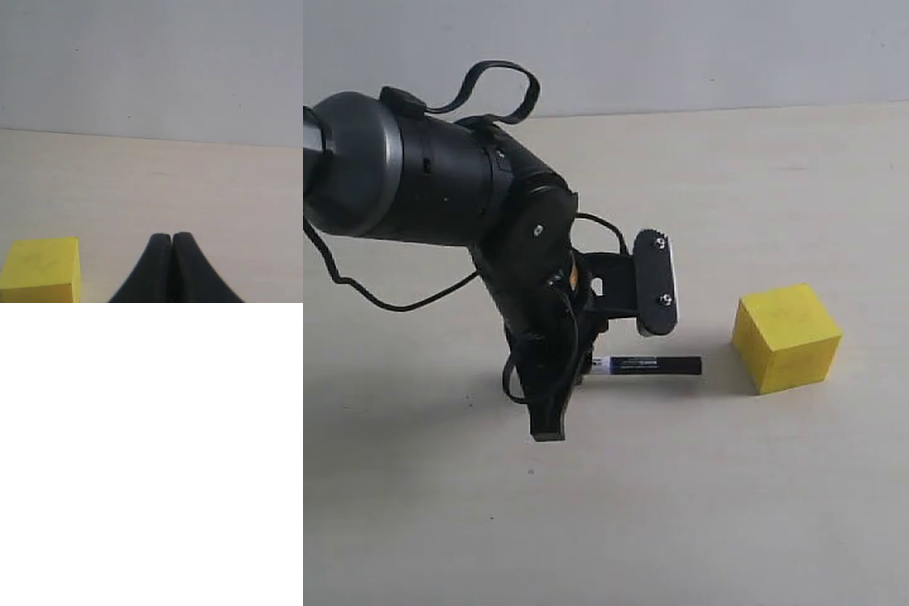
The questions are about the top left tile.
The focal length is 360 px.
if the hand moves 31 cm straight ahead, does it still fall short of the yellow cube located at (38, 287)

no

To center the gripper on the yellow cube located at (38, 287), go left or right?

Should be left.

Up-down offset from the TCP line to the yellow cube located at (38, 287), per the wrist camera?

Nudge it 11.5 cm down.

